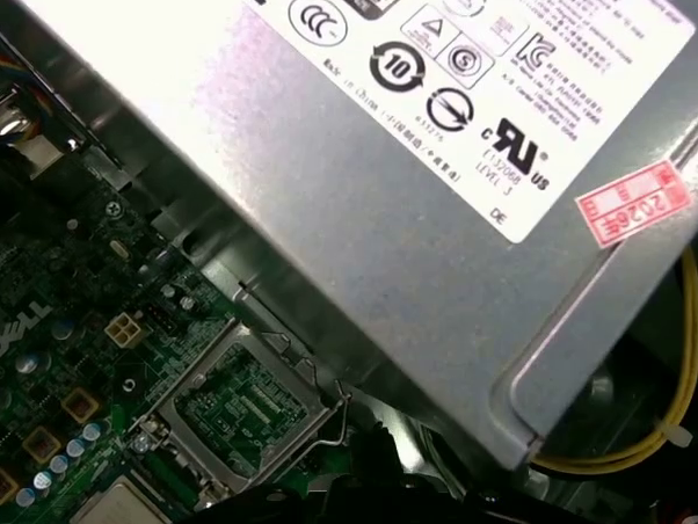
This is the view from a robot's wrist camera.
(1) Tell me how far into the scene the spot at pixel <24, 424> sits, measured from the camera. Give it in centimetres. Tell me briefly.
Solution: Somewhere near 17 cm.
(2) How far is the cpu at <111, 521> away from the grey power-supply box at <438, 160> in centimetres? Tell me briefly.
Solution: Just about 18 cm.
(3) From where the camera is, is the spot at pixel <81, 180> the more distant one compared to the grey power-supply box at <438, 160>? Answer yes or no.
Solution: yes
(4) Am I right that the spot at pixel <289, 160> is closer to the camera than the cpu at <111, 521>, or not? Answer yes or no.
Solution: yes
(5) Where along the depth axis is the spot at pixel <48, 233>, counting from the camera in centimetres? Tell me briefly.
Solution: It's 18 cm away.
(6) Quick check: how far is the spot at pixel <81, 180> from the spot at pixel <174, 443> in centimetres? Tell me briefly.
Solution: roughly 11 cm
